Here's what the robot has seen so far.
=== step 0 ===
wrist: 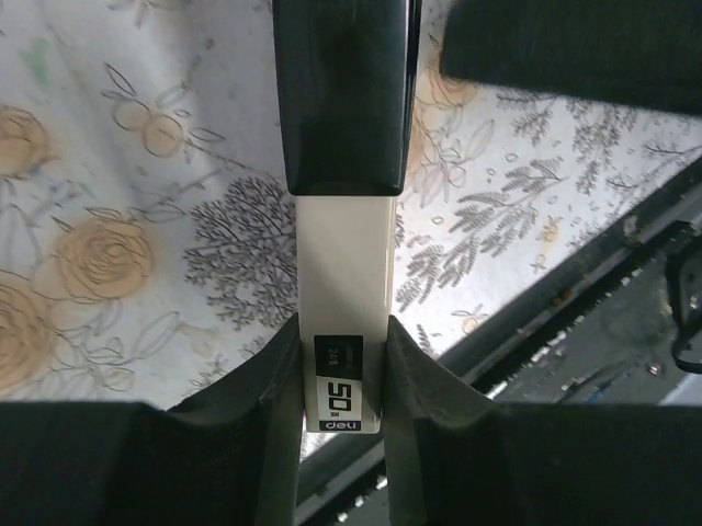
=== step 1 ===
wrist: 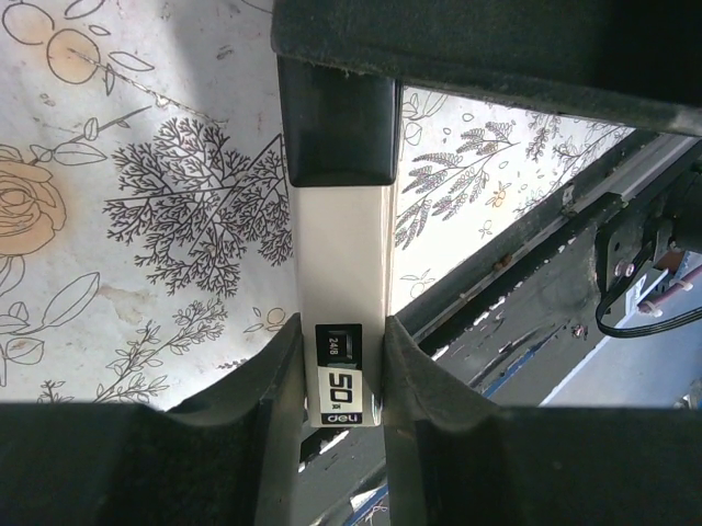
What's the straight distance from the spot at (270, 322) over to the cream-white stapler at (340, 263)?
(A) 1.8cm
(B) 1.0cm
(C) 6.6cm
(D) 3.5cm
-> C
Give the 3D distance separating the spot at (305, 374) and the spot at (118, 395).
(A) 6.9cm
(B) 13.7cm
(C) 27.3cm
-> A
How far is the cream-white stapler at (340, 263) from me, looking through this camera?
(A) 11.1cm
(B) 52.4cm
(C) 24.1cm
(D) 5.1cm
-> A
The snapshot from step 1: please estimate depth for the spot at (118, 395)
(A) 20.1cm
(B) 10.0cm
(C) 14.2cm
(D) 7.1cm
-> C
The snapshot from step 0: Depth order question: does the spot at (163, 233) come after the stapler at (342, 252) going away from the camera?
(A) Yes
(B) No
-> A
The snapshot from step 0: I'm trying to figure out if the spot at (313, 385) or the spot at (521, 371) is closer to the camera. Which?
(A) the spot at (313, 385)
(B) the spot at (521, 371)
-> A
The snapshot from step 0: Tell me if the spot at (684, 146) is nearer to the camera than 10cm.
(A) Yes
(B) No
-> B
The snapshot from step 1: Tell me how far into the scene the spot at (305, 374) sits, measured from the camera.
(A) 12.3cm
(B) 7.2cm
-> A
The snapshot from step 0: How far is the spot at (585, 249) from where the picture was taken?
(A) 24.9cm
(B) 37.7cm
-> A
